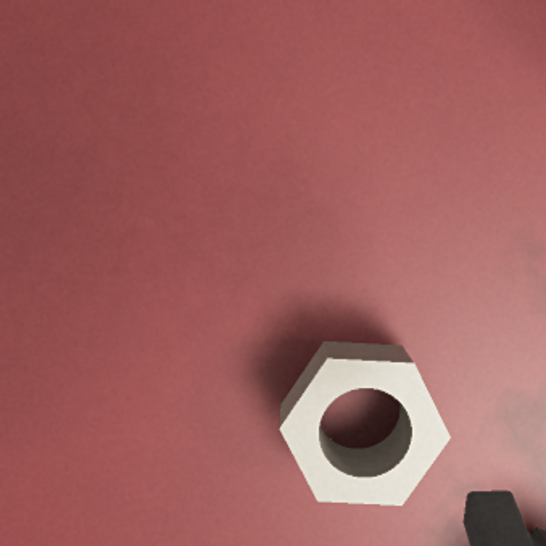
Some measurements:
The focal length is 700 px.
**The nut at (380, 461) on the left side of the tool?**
No

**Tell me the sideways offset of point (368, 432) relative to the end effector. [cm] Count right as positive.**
4.0

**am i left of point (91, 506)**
No

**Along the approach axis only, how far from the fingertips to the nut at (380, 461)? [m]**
0.049

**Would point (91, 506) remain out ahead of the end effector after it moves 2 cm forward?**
Yes

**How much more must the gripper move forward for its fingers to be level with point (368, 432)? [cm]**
6.2

